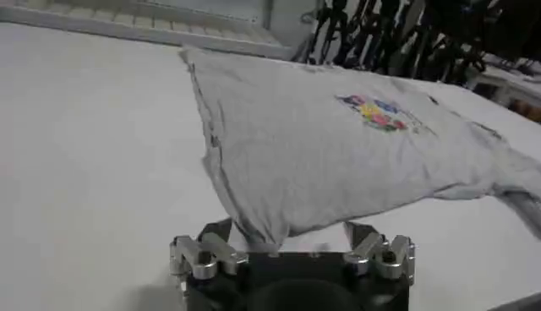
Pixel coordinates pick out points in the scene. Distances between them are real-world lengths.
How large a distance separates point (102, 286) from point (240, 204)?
0.392ft

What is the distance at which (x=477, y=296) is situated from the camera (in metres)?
0.231

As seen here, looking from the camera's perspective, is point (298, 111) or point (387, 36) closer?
point (298, 111)

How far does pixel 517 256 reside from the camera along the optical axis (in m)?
0.283

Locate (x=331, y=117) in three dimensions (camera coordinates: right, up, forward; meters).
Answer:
(0.099, 0.068, 0.458)

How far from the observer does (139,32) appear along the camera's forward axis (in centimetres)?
86.7

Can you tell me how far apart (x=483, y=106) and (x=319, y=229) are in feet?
2.523

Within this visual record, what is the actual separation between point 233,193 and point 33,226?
0.493ft

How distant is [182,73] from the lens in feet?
1.549

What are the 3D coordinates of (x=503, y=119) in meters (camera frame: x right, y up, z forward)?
(0.581, 0.099, 0.692)

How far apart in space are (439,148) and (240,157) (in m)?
0.338

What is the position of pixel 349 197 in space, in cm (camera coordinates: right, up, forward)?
(8.3, -4.1, 29.6)

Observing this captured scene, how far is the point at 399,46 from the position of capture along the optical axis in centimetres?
150.3

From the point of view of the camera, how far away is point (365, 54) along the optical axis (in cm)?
136.3

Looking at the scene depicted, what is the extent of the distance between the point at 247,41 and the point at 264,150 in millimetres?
780

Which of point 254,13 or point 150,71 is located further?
point 254,13

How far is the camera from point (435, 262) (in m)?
0.250

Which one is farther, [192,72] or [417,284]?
[192,72]

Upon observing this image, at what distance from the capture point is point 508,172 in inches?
16.89

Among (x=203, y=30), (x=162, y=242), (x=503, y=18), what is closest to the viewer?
(x=162, y=242)

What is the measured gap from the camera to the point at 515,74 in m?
1.702

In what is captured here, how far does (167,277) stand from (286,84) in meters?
0.436

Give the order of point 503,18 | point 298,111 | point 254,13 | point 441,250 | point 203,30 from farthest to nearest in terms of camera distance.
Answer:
point 503,18, point 254,13, point 203,30, point 298,111, point 441,250
